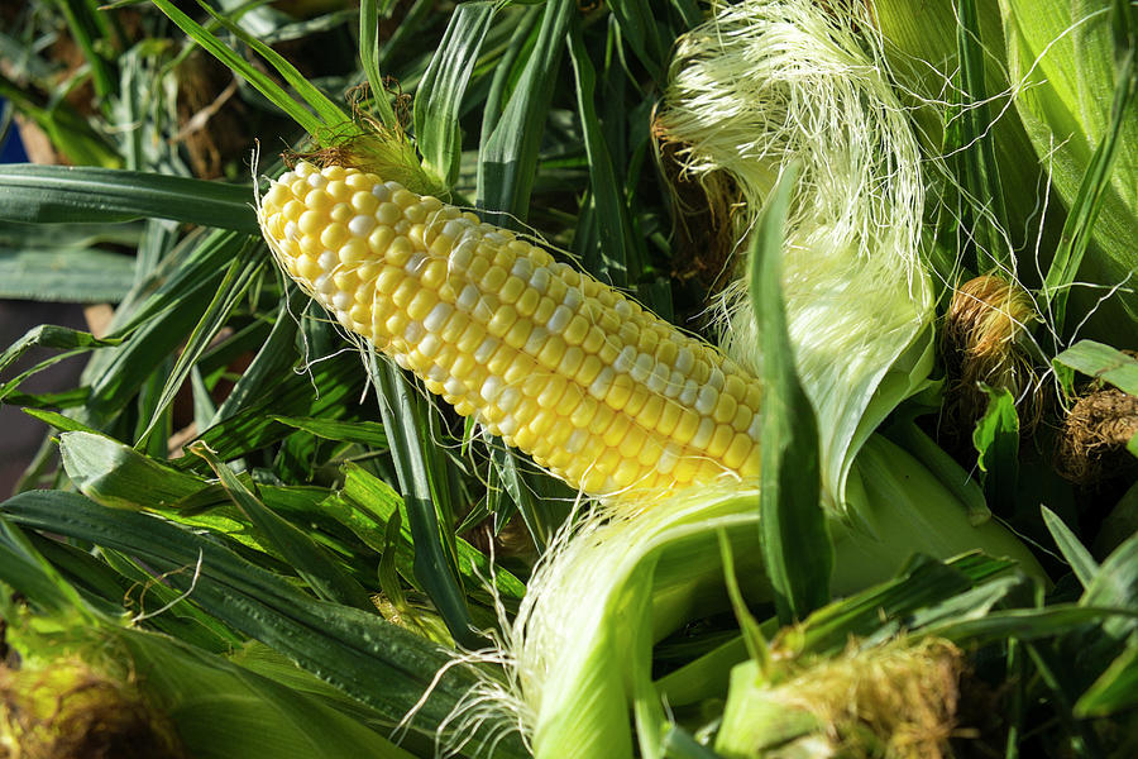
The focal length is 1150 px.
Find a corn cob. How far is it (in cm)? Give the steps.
Location: (516, 334)
Endpoints: (266, 194), (755, 471)
Apparent size = sqrt((755 - 266)^2 + (471 - 194)^2) = 562 px
Real size ≈ 17.2 cm
Distance from the camera = focal length * real size / apparent size = 1150 * 17.2 / 562 = 35.2 cm
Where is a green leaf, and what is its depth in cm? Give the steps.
Location: (785, 433)
Endpoints: (785, 171), (801, 619)
Apparent size = sqrt((801 - 785)^2 + (619 - 171)^2) = 448 px
Real size ≈ 10.9 cm
Distance from the camera = focal length * real size / apparent size = 1150 * 10.9 / 448 = 28.0 cm
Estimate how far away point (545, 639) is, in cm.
32.8
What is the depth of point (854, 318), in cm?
36.0
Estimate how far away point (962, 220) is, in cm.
37.3
